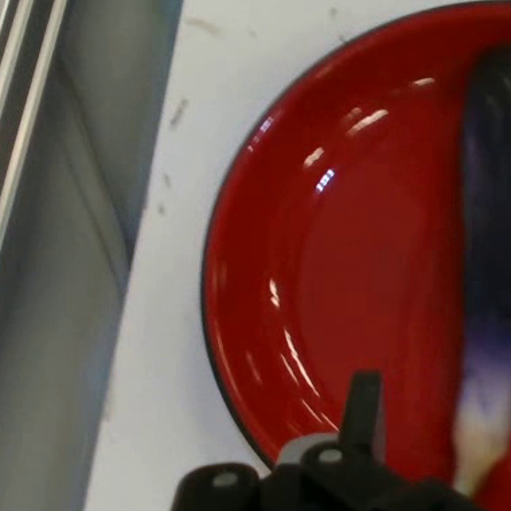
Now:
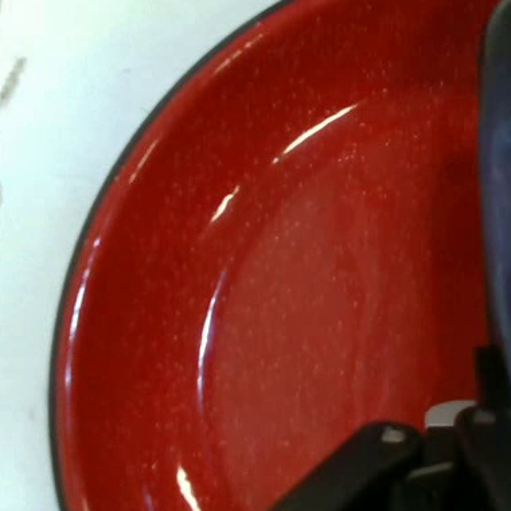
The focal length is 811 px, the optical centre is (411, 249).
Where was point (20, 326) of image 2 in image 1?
[182, 261]
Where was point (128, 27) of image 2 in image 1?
[251, 76]
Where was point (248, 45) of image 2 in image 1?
[318, 75]
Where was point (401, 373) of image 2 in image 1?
[420, 279]
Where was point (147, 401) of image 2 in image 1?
[259, 296]
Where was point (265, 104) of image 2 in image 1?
[333, 112]
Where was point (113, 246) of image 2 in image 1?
[240, 196]
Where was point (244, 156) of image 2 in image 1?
[320, 146]
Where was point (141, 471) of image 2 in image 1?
[255, 337]
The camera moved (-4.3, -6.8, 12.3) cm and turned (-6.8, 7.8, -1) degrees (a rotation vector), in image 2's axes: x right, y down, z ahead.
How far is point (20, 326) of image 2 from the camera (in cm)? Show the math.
Match in image 1: (182, 261)
Lens distortion: too large to triangulate
Estimated depth ≈ 26.3 cm
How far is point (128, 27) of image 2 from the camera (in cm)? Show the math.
Match in image 1: (251, 76)
Lens distortion: small
Without the rotation = (251, 76) rotated by (6.8, -7.8, 1) degrees = (129, -41)
Parallax in y = -41 - 27 = -68 px
Pixels from centre = -41 - 249 = -290 px
Depth = (focal length · move down - pixels from centre · move ahead) / parallax = (811 · (-6.8) - (-290) · 12.3) / (-68) = (-5514.8 - (-3567)) / (-68) = -1947.8 / (-68) = 28.6 cm
